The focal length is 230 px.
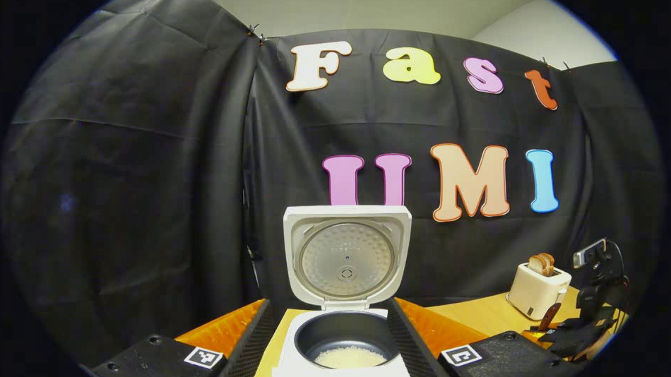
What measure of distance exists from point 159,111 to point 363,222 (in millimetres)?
550

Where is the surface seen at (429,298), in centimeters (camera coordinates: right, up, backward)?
(37.2, -48.0, -73.1)

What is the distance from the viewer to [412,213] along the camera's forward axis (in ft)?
2.465

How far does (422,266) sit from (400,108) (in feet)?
2.188

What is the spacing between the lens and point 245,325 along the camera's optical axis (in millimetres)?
100

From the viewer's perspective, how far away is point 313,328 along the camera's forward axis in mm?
356

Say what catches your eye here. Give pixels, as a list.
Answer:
- open rice cooker (344, 368)

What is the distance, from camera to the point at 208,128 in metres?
0.605

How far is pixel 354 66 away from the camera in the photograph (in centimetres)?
81.3

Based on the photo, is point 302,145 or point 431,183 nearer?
point 431,183

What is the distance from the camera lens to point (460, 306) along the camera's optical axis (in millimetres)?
586

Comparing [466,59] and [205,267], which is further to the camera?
[466,59]

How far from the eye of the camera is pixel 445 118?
737 mm

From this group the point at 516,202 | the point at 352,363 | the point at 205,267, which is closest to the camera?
the point at 352,363

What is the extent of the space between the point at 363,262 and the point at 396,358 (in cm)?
21.3

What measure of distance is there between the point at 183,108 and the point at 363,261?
0.625 m

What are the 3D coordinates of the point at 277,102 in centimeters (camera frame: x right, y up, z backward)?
(-23.0, 40.3, -83.6)

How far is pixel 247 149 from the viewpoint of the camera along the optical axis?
775 mm
